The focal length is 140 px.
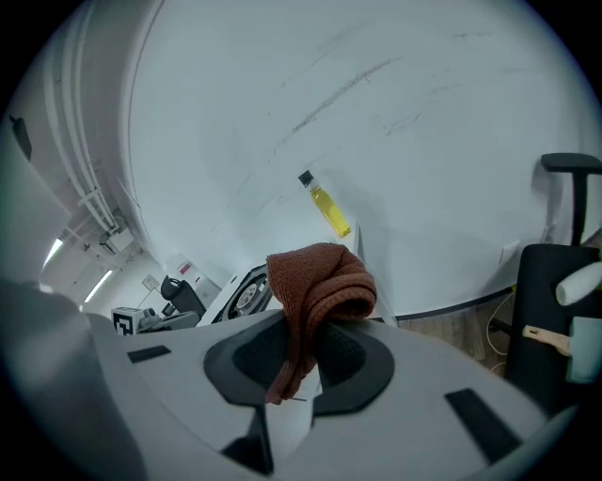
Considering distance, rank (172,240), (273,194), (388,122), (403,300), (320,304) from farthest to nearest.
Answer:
(172,240) > (403,300) > (273,194) > (388,122) > (320,304)

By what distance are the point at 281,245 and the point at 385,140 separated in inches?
20.97

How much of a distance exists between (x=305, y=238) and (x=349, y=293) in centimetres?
47.2

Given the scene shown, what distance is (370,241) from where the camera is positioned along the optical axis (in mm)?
454

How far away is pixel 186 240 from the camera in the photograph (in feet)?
3.556

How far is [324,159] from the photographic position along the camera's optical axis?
34.7 centimetres

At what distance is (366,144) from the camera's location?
286 millimetres

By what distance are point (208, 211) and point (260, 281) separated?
1.899 feet

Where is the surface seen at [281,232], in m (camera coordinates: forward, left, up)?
(0.578, 0.081, 0.030)

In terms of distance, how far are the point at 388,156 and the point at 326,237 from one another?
0.307 m

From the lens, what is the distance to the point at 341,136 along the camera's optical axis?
29.6 centimetres

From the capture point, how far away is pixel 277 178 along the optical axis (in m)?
0.429

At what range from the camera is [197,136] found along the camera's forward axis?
16.06 inches

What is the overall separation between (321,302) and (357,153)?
0.364 metres

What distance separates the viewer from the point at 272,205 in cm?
50.5

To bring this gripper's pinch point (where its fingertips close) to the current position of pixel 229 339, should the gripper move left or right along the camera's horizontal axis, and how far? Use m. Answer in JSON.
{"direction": "left", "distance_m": 0.027}

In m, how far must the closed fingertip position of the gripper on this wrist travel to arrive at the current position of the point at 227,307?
0.324

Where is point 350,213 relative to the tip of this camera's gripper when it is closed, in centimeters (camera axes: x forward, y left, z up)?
(31.3, -15.8, 13.4)

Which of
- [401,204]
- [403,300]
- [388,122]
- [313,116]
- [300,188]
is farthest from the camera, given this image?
[403,300]

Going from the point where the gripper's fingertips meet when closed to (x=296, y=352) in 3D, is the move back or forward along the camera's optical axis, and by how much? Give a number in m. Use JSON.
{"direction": "back", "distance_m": 0.021}

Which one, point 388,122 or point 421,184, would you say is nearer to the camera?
point 388,122

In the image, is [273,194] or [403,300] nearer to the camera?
[273,194]

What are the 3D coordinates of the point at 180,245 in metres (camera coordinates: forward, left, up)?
(1.257, 1.312, -0.063)

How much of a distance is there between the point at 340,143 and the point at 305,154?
99 millimetres

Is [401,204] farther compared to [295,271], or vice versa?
[401,204]

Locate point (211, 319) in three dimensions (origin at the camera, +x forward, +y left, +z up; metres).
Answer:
(0.606, 0.470, -0.418)

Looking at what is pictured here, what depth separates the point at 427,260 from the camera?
40.5cm
